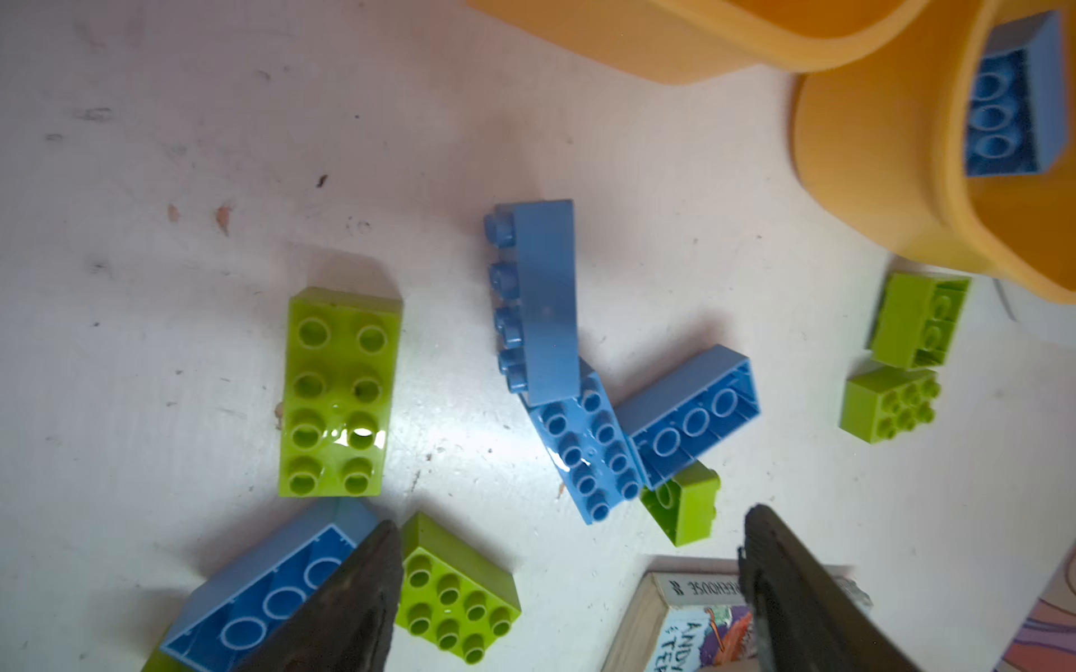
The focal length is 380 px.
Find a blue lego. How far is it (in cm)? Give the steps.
Pixel: (681, 416)
Opposite edges: (632, 450), (751, 373)
Span in pixels = √((751 − 632)² + (450 − 373)²) = 142 px
Actual span ≈ 6.3 cm
Depth = focal length × actual span / span in pixels = 380 × 6.3 / 142 = 16.9 cm
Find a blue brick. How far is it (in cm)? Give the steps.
Pixel: (528, 229)
Opposite edges: (528, 203), (541, 404)
Span in pixels = √((541 − 528)² + (404 − 203)²) = 201 px
Actual span ≈ 6.3 cm
Depth = focal length × actual span / span in pixels = 380 × 6.3 / 201 = 11.9 cm
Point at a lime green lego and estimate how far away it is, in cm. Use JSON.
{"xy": [342, 327], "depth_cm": 11.7}
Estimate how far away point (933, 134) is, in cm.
11.2
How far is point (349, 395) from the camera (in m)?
0.123
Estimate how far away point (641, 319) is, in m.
0.172
